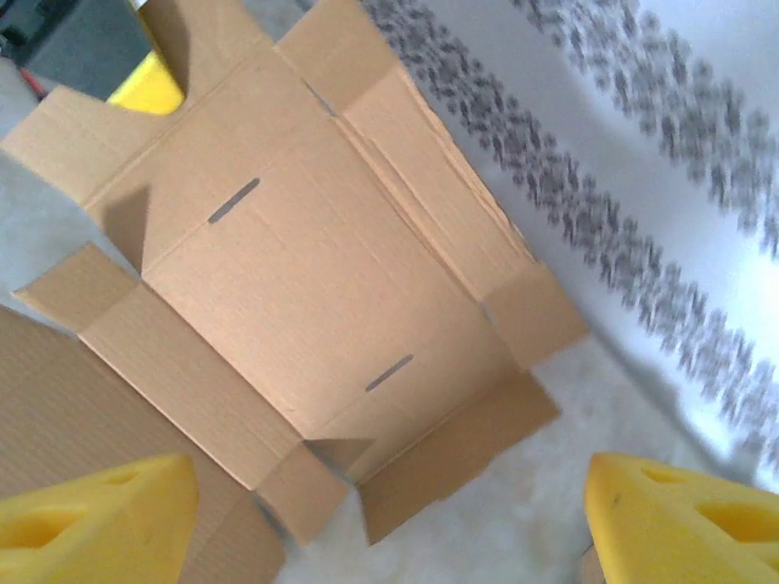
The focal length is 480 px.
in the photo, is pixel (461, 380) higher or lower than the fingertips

higher

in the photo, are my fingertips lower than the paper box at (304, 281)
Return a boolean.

true

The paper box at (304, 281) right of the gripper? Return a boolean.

false

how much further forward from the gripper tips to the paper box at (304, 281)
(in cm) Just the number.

20.7

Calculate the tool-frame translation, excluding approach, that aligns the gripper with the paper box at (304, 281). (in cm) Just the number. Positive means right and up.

[-5.3, -5.0]

